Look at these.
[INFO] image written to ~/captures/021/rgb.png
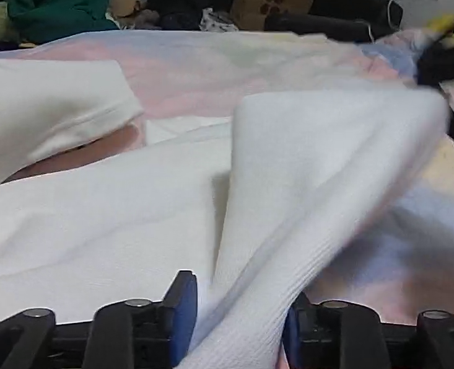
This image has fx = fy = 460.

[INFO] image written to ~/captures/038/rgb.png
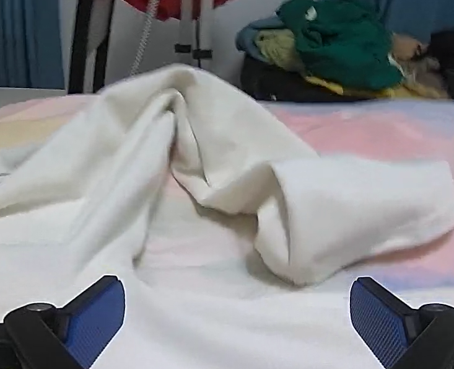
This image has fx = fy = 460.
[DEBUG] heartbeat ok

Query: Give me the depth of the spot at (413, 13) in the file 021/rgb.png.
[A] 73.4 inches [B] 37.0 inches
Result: [A]
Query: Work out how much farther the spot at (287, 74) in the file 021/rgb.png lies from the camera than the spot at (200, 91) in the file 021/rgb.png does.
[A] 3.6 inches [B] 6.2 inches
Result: [B]
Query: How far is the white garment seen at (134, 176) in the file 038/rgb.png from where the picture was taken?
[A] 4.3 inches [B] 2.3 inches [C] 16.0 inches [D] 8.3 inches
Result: [C]
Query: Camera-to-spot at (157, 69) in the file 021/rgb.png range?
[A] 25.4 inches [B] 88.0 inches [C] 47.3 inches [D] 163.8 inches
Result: [A]
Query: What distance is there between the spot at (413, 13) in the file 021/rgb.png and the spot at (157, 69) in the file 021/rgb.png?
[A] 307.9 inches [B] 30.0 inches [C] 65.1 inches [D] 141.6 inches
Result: [C]
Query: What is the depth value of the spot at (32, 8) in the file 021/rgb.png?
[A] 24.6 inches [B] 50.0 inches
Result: [B]
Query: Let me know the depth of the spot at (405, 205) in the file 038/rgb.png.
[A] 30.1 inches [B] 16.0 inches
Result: [B]
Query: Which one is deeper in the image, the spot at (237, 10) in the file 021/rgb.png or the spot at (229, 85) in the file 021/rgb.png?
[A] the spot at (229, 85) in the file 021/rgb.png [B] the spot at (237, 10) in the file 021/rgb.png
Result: [B]
